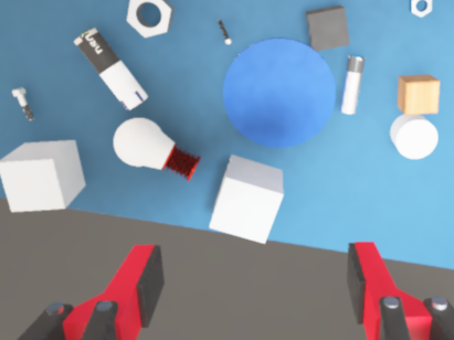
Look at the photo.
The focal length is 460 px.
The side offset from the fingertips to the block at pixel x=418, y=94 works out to 12.6 centimetres to the right.
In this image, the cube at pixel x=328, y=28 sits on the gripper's right.
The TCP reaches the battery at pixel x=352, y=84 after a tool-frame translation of 7.3 centimetres to the right, 2.0 centimetres up and 22.8 centimetres forward.
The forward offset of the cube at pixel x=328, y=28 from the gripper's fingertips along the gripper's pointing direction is 21.2 centimetres.
